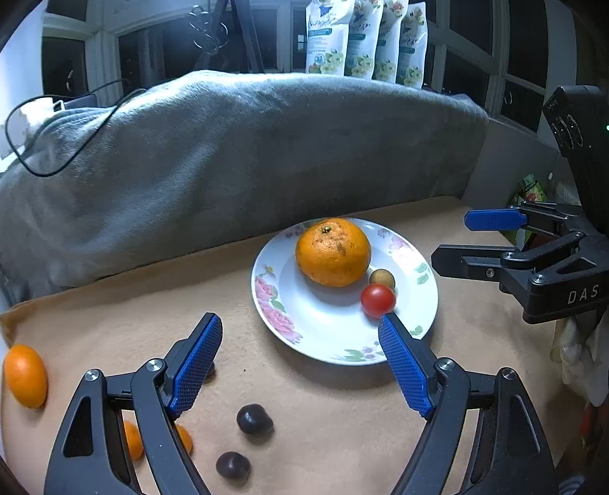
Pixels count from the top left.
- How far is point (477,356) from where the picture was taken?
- 17.5 centimetres
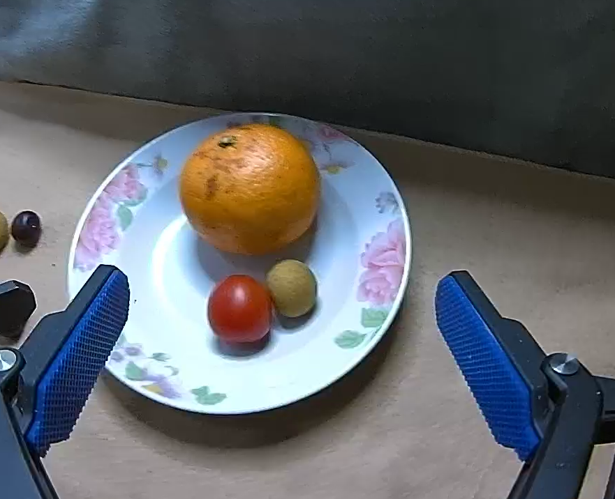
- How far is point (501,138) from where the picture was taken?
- 23.0 centimetres
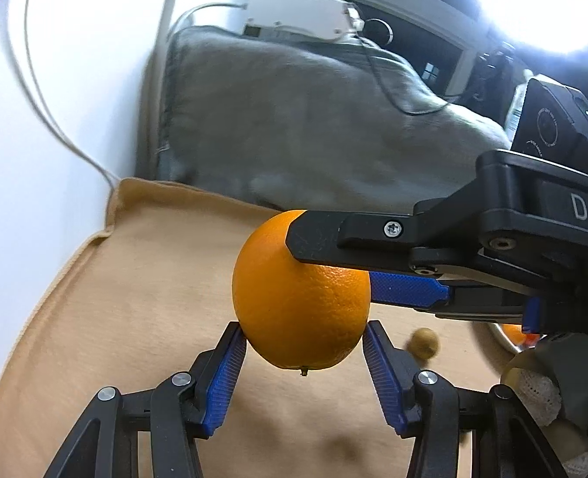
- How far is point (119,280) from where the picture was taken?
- 19.0 centimetres
